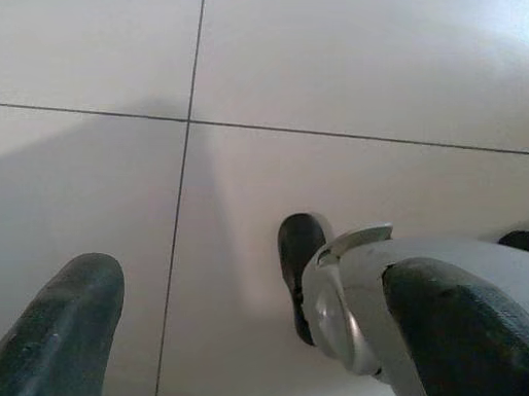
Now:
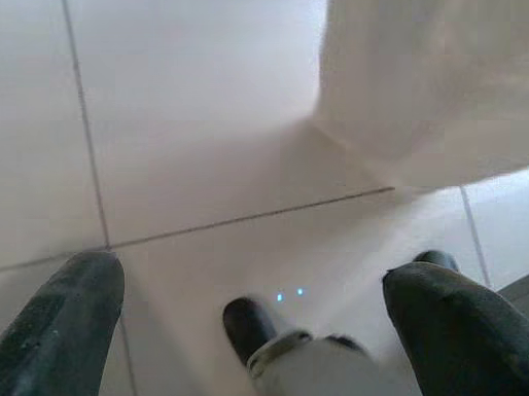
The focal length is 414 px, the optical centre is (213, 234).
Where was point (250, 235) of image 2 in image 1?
[336, 153]
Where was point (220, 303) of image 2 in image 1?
[283, 213]
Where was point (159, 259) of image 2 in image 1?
[235, 149]
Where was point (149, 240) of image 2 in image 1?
[231, 127]
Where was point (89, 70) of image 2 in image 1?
out of view
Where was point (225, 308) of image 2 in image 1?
[286, 219]
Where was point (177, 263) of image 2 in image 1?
[252, 158]
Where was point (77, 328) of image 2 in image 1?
on the gripper
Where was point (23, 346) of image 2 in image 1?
on the gripper
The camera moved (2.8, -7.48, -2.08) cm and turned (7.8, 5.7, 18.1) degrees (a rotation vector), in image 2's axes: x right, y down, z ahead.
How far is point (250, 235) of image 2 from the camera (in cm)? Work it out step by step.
In image 1: (336, 153)
Lens distortion: small
With the camera's turn undone = (336, 153) rotated by (-7.8, -5.7, -18.1) degrees = (270, 184)
Parallax in y = 184 - 235 = -51 px
Pixels from centre = 184 - 234 = -50 px
Depth = (focal length * move down - pixels from centre * move ahead) / parallax = (414 * (-7.48) - (-50) * (-2.08)) / (-51) = (-3096.72 - 104) / (-51) = -3200.72 / (-51) = 62.8 cm
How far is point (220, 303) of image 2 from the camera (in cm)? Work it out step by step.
In image 1: (283, 213)
Lens distortion: small
With the camera's turn undone = (283, 213) rotated by (-7.8, -5.7, -18.1) degrees = (241, 254)
Parallax in y = 254 - 303 = -49 px
Pixels from centre = 254 - 234 = 20 px
Depth = (focal length * move down - pixels from centre * move ahead) / parallax = (414 * (-7.48) - 20 * (-2.08)) / (-49) = (-3096.72 - (-41.6)) / (-49) = -3055.12 / (-49) = 62.3 cm
